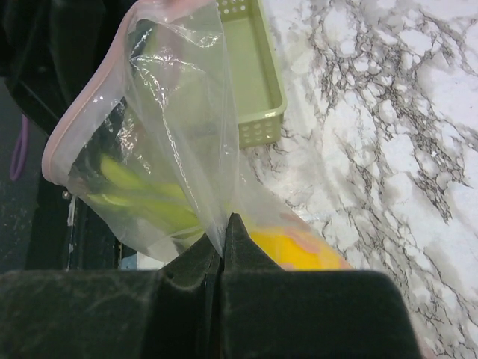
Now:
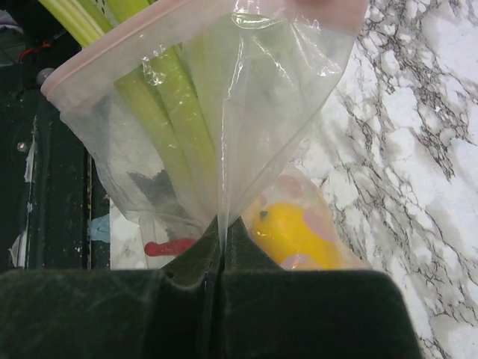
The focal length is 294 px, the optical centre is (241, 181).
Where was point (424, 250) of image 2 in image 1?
[423, 291]
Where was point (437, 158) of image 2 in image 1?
[434, 200]
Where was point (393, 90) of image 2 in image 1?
[390, 137]
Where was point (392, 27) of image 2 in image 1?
[389, 78]
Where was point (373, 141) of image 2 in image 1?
[373, 186]
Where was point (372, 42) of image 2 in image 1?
[370, 93]
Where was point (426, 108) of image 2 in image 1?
[422, 153]
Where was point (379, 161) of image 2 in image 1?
[378, 205]
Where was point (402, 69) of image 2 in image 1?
[399, 117]
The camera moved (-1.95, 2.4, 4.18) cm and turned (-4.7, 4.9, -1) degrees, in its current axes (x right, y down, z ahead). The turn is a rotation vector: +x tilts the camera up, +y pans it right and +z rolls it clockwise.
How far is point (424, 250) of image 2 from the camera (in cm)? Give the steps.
In image 1: (423, 291)
Lens distortion: small
With the camera's turn undone = (423, 291) rotated by (4.7, -4.9, 1) degrees = (384, 263)
Parallax in x = 384 - 424 = -40 px
Pixels from centre = 384 - 241 = 143 px
Depth = (focal length × move right - pixels from centre × move ahead) / parallax = (294 × (-1.95) - 143 × 4.18) / (-40) = (-573.3 - 597.74) / (-40) = -1171.04 / (-40) = 29.3 cm
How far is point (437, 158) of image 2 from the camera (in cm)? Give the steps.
In image 1: (434, 200)
Lens distortion: small
With the camera's turn undone = (434, 200) rotated by (4.7, -4.9, 1) degrees = (399, 178)
Parallax in x = 399 - 437 = -38 px
Pixels from centre = 399 - 241 = 158 px
Depth = (focal length × move right - pixels from centre × move ahead) / parallax = (294 × (-1.95) - 158 × 4.18) / (-38) = (-573.3 - 660.44) / (-38) = -1233.74 / (-38) = 32.5 cm
